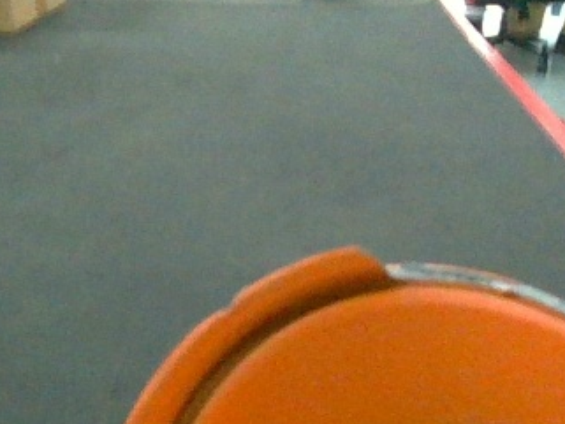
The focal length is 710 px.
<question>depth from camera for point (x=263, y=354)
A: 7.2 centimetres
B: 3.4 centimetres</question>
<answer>A</answer>
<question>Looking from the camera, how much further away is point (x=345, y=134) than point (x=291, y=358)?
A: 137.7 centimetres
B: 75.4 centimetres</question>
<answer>B</answer>
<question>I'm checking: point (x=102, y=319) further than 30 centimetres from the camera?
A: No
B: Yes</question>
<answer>B</answer>
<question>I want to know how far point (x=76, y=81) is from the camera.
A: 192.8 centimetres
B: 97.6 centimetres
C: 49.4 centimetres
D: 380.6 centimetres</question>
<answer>B</answer>
